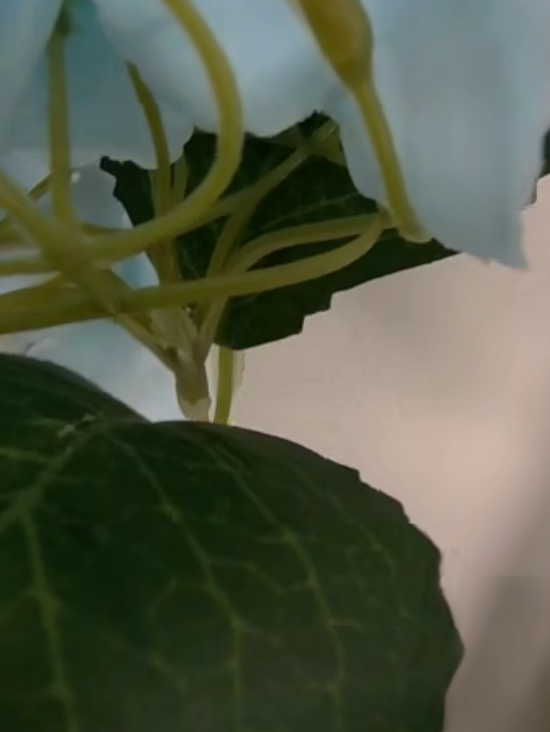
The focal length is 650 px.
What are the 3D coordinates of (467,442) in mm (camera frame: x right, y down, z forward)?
(45, 17, 150)

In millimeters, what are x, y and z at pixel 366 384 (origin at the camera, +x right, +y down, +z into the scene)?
(20, 4, 141)

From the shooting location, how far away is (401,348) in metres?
0.139

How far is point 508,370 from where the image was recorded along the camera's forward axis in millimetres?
146

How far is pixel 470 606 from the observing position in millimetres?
165

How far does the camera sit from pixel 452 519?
0.156 m

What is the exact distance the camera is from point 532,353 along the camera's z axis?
0.479 feet

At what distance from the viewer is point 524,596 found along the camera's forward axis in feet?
0.551

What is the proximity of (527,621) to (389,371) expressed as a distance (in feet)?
0.271

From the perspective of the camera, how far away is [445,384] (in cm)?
14.4

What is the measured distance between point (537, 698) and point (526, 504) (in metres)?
0.061

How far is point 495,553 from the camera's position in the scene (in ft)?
0.531

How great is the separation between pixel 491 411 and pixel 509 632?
0.209ft

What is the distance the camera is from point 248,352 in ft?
0.440

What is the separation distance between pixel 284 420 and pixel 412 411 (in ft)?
0.096

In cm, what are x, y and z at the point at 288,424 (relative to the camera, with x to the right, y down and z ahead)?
(0.3, 1.2, 14.0)
